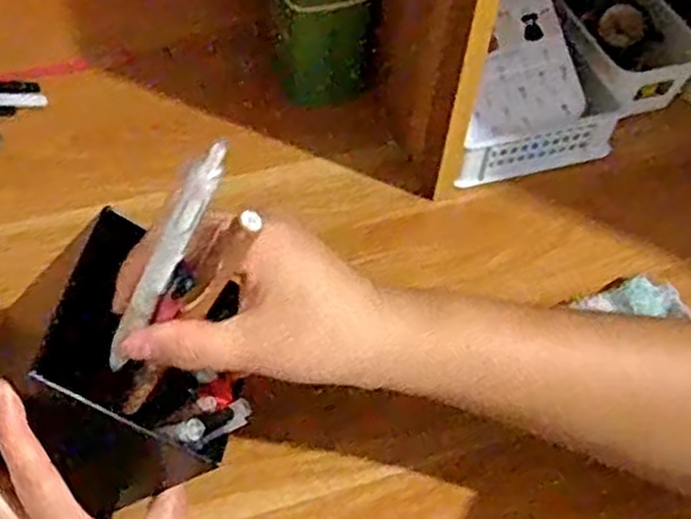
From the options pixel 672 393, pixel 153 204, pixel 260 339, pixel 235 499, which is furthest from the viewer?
pixel 153 204

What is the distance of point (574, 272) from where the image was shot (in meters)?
0.60

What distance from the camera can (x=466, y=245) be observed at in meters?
0.60

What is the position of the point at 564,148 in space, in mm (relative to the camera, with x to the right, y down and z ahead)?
(173, -88, 634)

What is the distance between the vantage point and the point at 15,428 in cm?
34.7

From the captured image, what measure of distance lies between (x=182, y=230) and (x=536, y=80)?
408 millimetres

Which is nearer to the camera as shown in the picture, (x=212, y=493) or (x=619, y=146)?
(x=212, y=493)

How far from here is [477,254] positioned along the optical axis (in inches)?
23.42

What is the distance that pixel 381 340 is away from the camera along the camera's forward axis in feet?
1.16

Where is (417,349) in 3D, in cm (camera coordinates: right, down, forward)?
(3.2, 4.0, 35.7)

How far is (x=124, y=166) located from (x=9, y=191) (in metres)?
0.09

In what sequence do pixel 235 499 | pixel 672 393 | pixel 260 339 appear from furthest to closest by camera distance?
1. pixel 235 499
2. pixel 672 393
3. pixel 260 339

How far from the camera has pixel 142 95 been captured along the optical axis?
2.179 feet

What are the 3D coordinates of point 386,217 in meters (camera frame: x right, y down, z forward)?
(0.030, -0.032, 0.597)

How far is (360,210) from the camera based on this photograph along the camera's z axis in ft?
1.97

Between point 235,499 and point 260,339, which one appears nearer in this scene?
point 260,339

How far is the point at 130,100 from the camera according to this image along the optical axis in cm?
66.0

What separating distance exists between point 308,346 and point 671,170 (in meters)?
0.44

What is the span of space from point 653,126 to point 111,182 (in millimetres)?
443

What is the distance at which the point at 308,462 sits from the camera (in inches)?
19.72

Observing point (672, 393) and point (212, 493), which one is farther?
point (212, 493)

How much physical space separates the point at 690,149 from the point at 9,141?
1.822 ft

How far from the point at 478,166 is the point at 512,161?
0.090 ft
